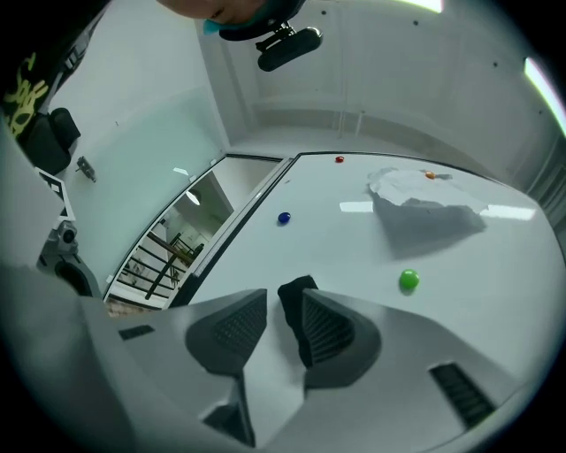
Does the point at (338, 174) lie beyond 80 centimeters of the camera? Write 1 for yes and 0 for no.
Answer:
0
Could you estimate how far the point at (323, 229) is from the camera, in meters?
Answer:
I'd estimate 0.255 meters.
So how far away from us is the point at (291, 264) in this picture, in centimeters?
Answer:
It's roughly 23.0 centimeters from the lens.
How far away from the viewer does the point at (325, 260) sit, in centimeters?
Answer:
It's 21.3 centimeters away.
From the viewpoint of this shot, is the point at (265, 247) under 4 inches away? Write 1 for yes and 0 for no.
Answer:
0
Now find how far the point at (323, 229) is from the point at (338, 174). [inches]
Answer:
Around 7.9 inches.
